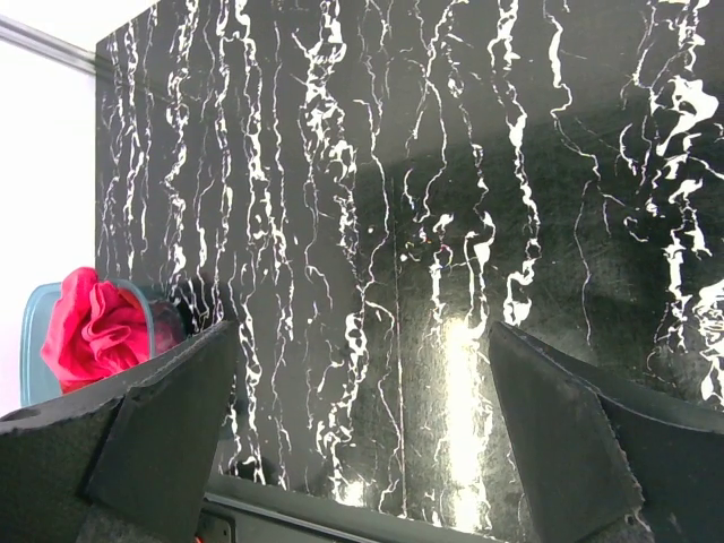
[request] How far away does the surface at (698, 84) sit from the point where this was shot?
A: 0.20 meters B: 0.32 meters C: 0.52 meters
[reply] B
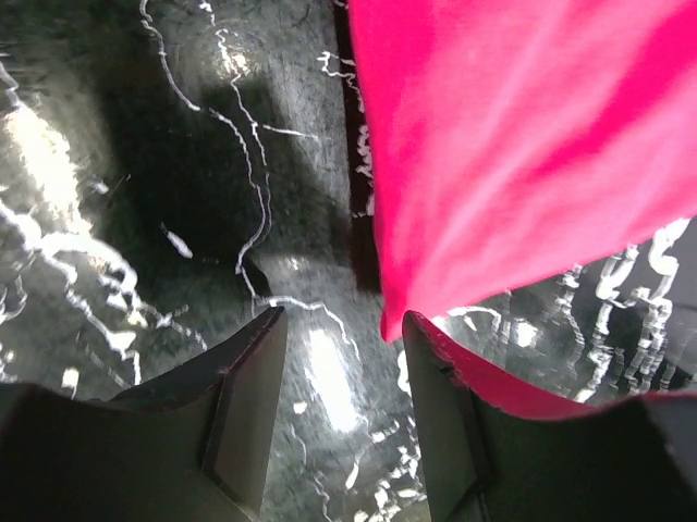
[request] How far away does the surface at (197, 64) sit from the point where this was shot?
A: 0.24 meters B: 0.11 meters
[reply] B
